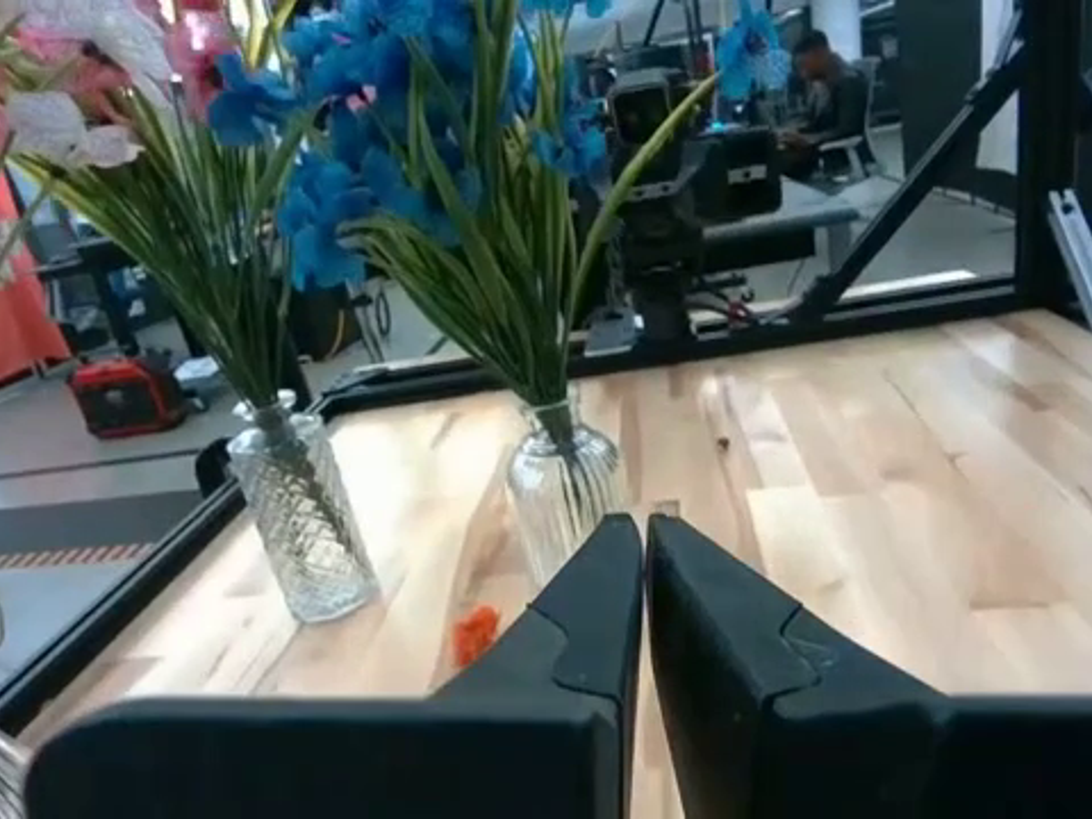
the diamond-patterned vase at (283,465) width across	5.0 cm
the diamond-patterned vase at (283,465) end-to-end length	13.1 cm
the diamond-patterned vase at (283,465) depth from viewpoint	40.7 cm
